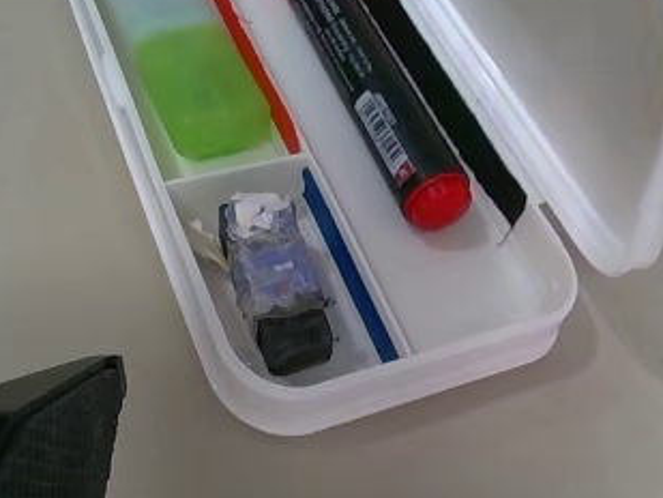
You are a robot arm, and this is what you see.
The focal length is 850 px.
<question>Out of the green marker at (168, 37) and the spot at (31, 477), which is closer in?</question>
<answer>The spot at (31, 477).</answer>
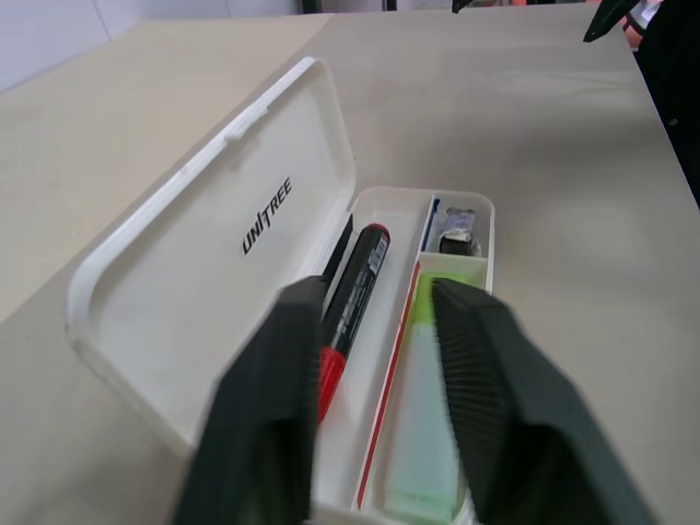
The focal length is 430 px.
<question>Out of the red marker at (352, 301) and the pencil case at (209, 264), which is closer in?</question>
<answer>The pencil case.</answer>
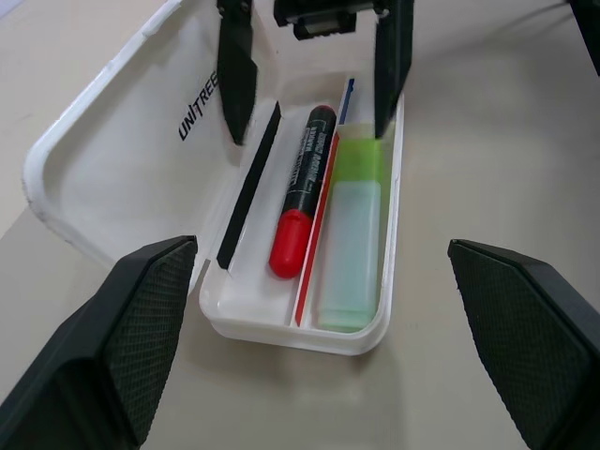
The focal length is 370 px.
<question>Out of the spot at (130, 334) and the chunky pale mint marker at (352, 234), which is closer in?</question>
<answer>The spot at (130, 334).</answer>
